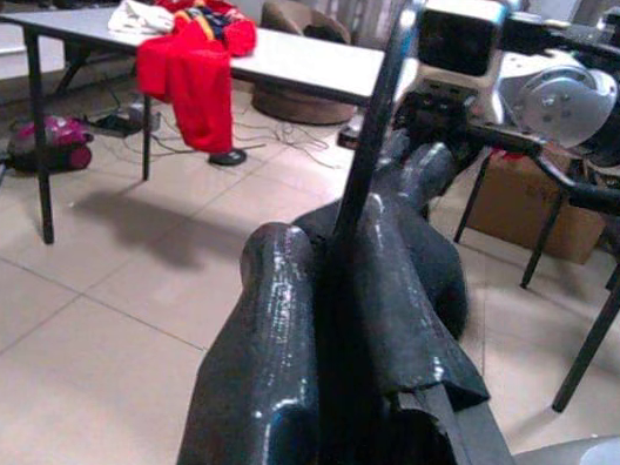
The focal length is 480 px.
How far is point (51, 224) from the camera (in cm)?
135.0
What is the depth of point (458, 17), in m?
0.217
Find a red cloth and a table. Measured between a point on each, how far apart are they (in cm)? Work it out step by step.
Red cloth: at (186, 59), depth ~ 103.1 cm
Table: at (289, 49), depth ~ 123.3 cm
Gap across the image ~ 24.4 cm
Depth gap = 123.3 - 103.1 = 20.2 cm
Distance = sqrt(gap across the image**2 + depth gap**2) = sqrt(24.4**2 + 20.2**2) = 31.7 cm
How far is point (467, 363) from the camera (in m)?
0.065
